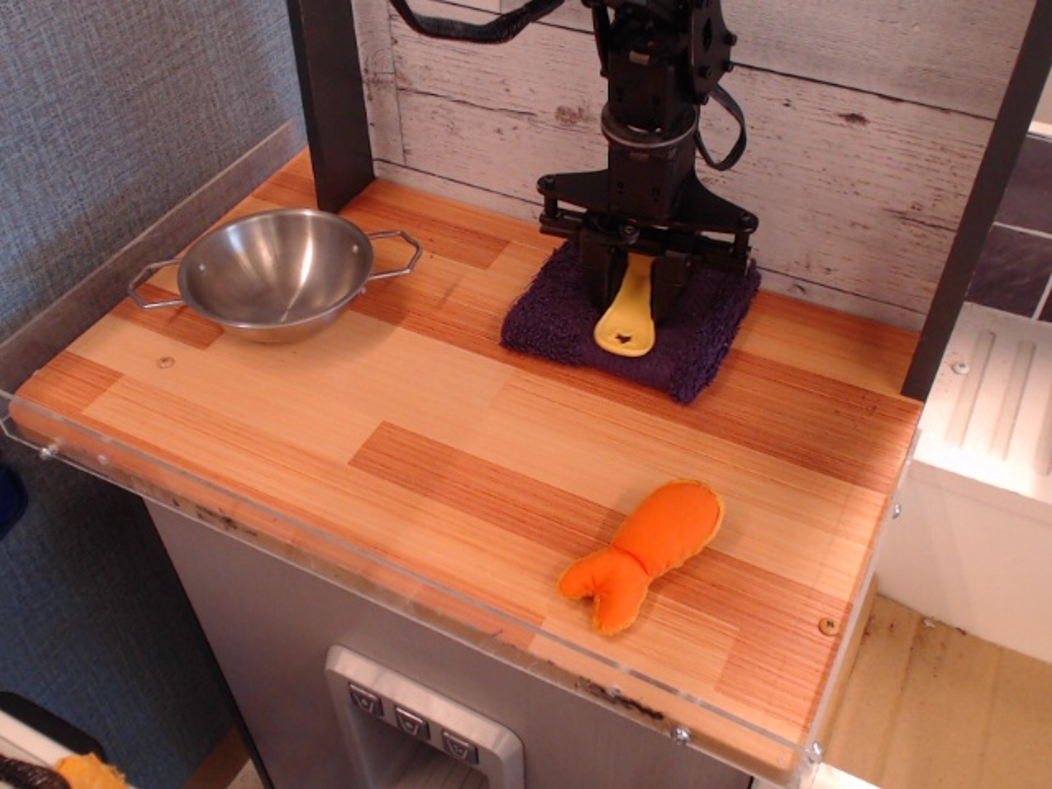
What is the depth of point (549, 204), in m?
0.473
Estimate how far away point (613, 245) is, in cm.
47.4
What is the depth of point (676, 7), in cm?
35.2
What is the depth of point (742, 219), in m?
0.442
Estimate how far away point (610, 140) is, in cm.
41.4
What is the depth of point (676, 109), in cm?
40.2
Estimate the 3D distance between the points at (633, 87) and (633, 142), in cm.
2.2
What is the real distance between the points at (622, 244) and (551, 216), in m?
0.037
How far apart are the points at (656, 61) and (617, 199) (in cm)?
7.3
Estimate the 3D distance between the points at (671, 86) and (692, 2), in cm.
3.8
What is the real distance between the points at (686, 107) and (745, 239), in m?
0.068
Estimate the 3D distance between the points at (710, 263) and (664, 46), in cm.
10.7
